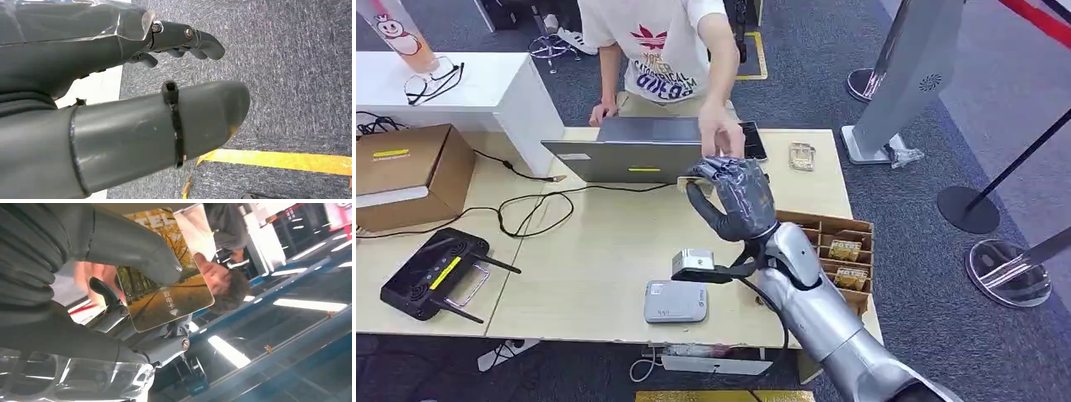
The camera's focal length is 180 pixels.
> Say the depth of the point at (250, 372). Measure in m.
2.25 m
> For this image, determine the depth of the point at (202, 376). Measure in m.
2.17 m
> How far off is the point at (222, 385) from whoever took this picture? Measure in m.
2.24 m
> Say how far the point at (250, 372) is from the point at (222, 385). Measure in m.
0.39 m
